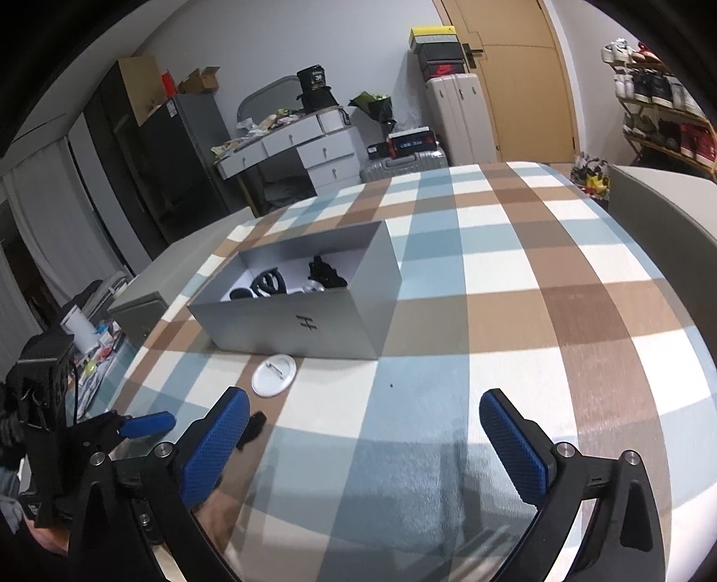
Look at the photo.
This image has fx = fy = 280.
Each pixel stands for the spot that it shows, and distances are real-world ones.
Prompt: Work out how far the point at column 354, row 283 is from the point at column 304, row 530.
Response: 14.9 centimeters

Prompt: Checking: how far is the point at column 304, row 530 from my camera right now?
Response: 11.4 centimeters

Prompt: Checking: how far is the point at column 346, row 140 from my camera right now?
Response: 142.9 centimeters

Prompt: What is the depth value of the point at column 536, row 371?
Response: 14.6 centimeters

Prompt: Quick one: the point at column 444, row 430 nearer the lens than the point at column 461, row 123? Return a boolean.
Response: True

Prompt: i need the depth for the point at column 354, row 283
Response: 16.5 centimeters

